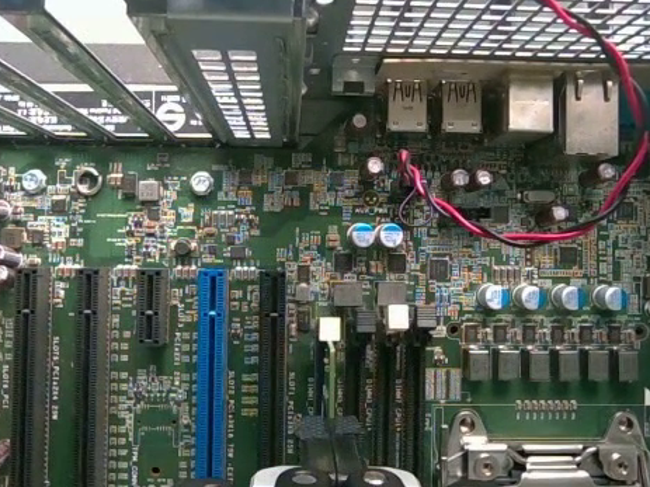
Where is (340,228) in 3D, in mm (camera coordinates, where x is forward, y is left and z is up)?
(195, -5, 5)

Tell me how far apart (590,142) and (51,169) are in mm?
178

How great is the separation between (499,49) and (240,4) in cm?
9.8

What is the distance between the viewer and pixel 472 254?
198 millimetres

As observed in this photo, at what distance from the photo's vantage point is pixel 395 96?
180 millimetres

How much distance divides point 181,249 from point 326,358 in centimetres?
6.1

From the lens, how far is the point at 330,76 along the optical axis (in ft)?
0.561

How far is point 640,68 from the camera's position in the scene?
6.58 inches

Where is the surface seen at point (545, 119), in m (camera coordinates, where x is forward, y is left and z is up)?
(0.170, -0.067, 0.038)

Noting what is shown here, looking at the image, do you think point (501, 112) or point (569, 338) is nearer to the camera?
point (501, 112)

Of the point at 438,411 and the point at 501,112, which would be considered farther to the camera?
the point at 438,411

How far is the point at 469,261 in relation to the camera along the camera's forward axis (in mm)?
198

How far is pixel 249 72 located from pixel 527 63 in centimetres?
9.3

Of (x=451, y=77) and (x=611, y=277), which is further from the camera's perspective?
(x=611, y=277)

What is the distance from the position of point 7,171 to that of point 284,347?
0.376 feet

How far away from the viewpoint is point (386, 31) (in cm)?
14.3

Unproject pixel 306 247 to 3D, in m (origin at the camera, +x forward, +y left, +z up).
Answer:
(0.194, 0.007, -0.001)

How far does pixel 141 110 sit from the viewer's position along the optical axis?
0.148m

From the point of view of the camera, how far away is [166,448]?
0.624ft

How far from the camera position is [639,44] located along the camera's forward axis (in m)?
0.152

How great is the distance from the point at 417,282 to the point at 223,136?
8.3 cm
